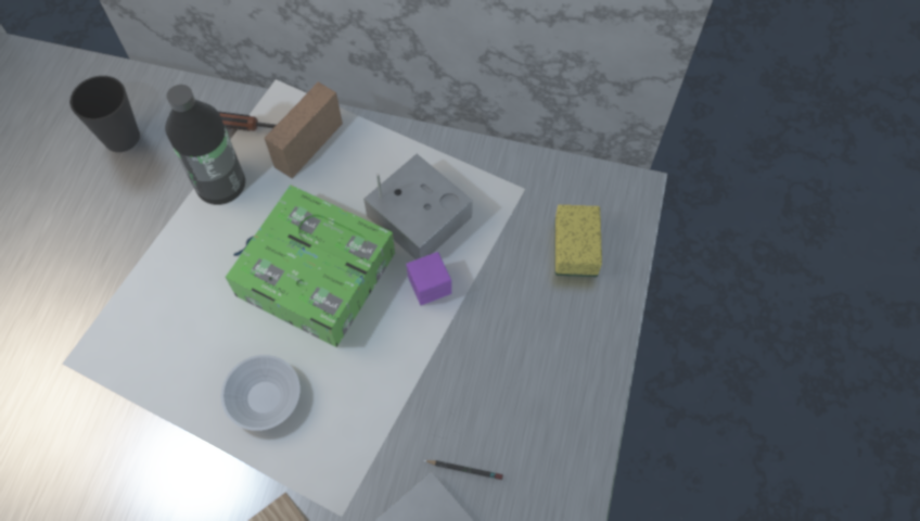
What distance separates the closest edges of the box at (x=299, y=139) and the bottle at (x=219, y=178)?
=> 0.041m.
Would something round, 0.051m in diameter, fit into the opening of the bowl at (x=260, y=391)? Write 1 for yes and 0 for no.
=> 1
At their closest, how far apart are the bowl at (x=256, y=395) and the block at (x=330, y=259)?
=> 0.050m.
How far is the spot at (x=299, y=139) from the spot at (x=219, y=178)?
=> 0.117m.
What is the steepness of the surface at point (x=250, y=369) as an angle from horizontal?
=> 42 deg.
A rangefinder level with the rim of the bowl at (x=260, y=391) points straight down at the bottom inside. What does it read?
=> 0.022m.
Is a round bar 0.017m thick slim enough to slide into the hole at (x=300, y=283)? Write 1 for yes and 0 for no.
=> 0
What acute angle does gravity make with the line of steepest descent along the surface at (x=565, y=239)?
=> 90 deg.
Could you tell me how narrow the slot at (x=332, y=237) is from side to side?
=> 0.042m.
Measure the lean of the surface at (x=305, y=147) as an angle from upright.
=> 0 deg.
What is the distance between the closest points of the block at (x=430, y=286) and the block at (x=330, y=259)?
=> 0.032m.
